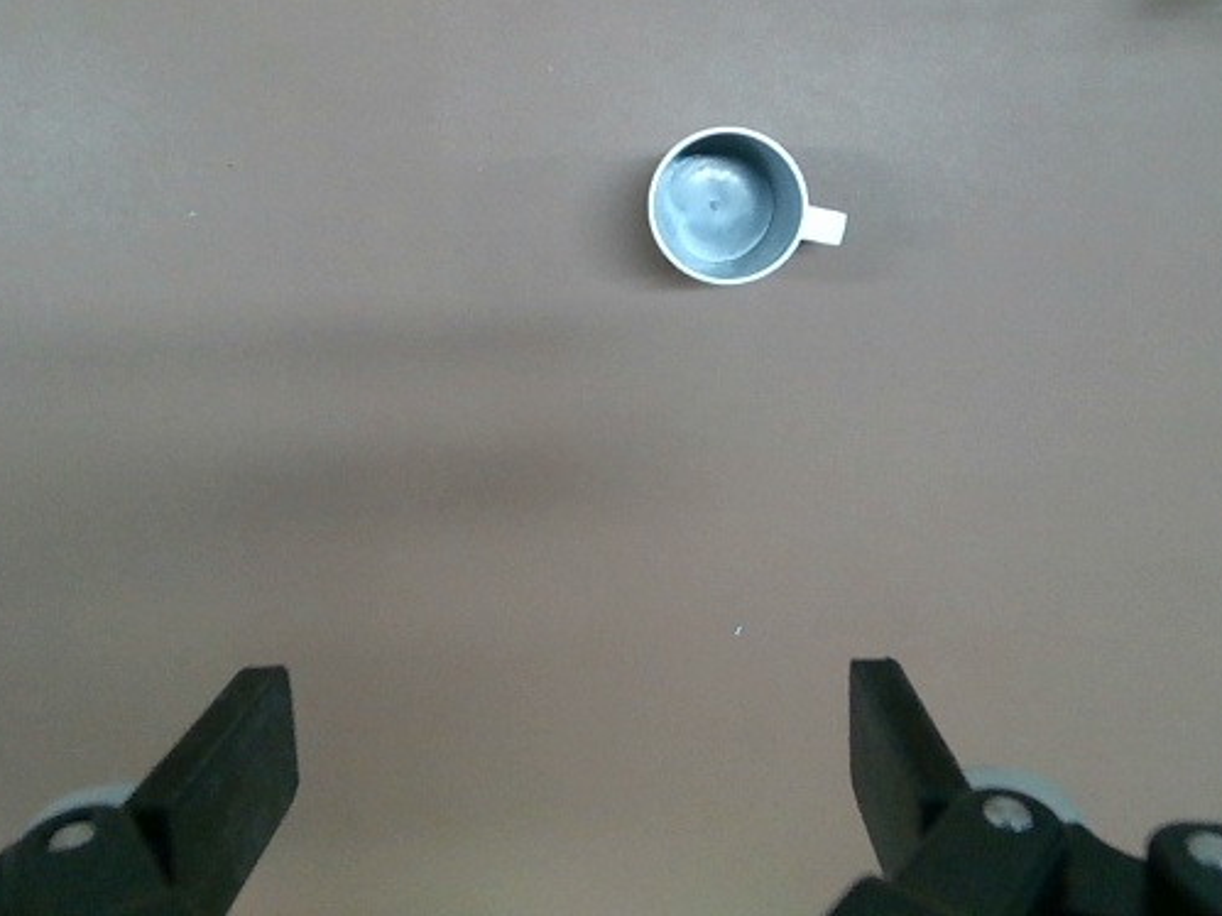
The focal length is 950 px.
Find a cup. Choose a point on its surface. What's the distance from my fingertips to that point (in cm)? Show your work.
Where the fingertips would meet: pixel (575, 677), depth ≈ 16.4 cm
Cup: pixel (733, 211), depth ≈ 58.2 cm
Ahead = object depth − fingertip depth = 58.2 − 16.4 = 41.8 cm
Right of the fingertips ≈ 6.9 cm
Down from the fingertips ≈ -13.4 cm
Total distance = √(ahead² + right² + down²) = √(41.8² + 6.9² + (-13.4)²) = 44.4 cm
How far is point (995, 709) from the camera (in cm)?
63.4
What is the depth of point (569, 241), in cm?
59.1
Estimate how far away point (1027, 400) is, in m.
0.603
